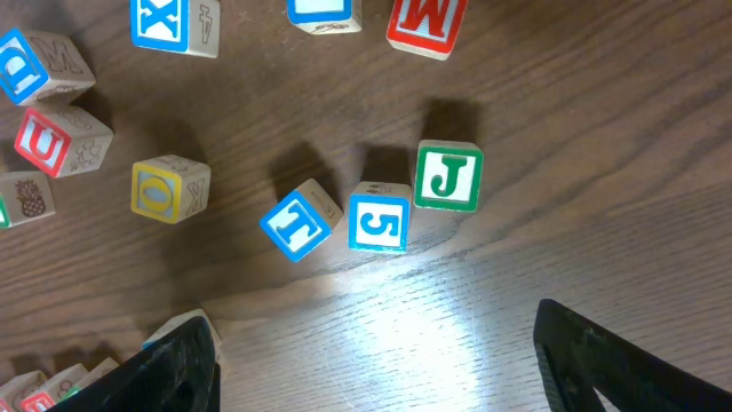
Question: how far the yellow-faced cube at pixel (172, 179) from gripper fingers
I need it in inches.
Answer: ~6.1 inches

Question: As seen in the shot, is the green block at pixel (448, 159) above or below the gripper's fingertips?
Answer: Above

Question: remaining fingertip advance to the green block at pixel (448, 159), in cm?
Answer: ~9.5 centimetres

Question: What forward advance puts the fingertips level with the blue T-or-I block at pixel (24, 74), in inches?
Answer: ~5.4 inches

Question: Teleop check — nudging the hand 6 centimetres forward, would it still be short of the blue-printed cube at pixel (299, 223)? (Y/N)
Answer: Y

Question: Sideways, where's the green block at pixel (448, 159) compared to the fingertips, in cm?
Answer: Right: 4.0 centimetres

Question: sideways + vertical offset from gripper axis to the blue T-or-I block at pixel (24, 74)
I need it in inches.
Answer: Left: 7.2 inches, up: 2.1 inches

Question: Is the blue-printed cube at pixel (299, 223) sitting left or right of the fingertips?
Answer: Left

